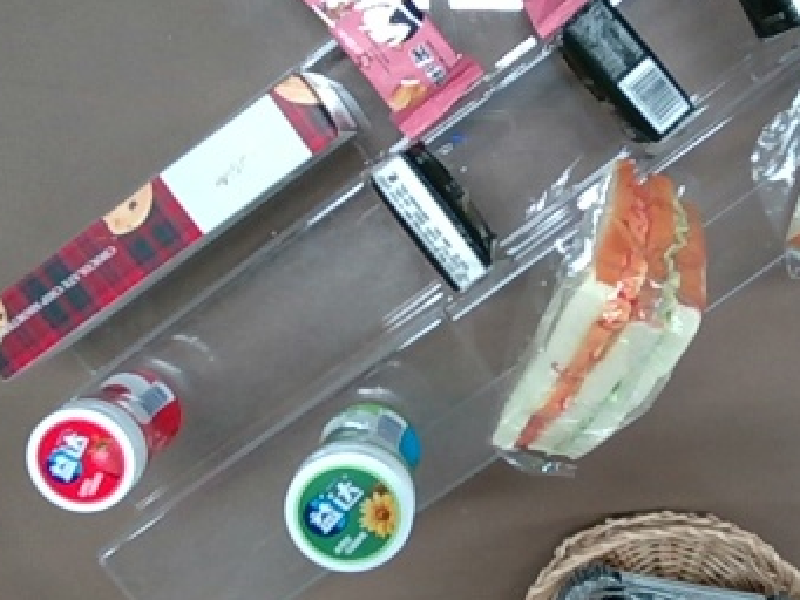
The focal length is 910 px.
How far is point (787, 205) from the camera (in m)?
0.580
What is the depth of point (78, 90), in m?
0.579
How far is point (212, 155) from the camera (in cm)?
47.4
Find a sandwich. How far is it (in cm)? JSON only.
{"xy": [622, 317], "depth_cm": 34.6}
